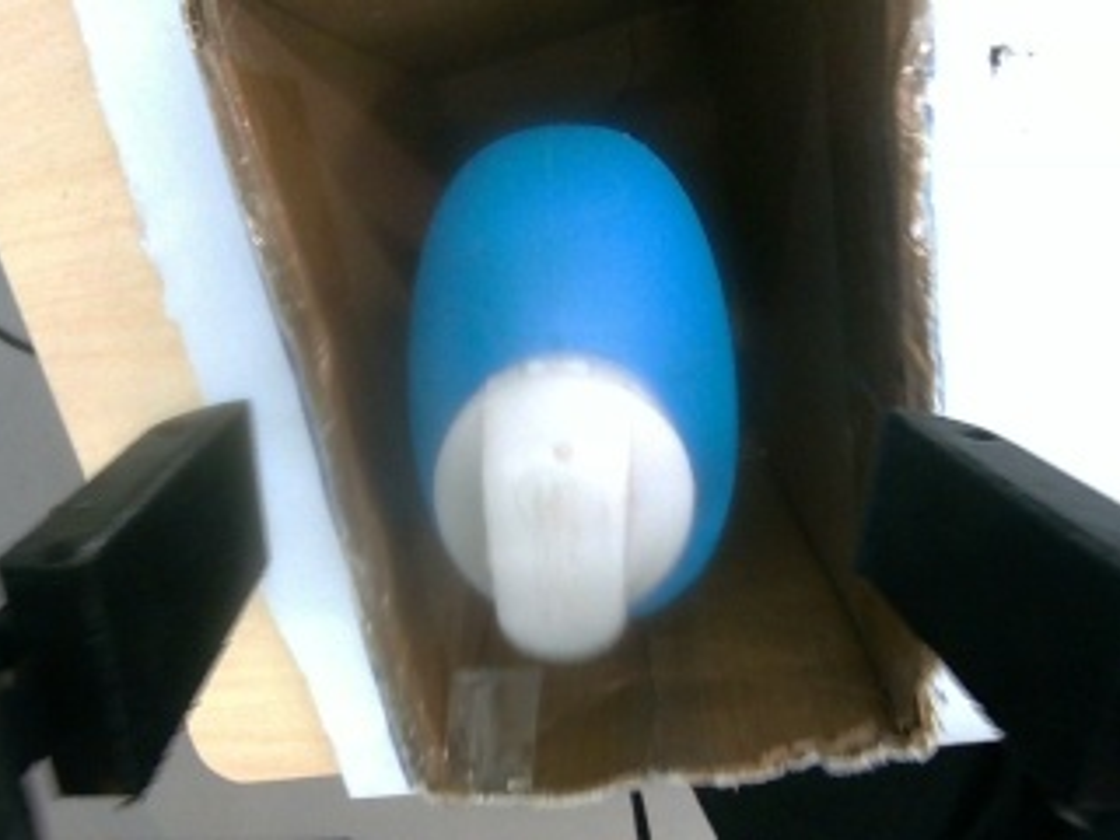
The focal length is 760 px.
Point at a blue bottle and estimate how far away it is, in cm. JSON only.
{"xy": [572, 341], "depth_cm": 10.3}
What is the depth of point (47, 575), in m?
0.064
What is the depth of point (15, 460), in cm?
113.0
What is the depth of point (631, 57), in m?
0.247
